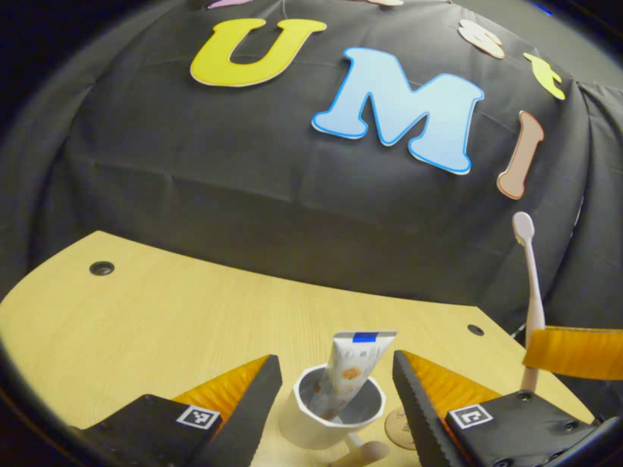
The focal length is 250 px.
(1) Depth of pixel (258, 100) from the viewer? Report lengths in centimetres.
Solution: 45.3 cm
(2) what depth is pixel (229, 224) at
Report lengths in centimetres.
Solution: 53.1 cm
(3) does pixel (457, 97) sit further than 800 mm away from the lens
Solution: no
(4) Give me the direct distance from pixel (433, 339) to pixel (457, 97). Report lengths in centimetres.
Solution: 68.0 cm
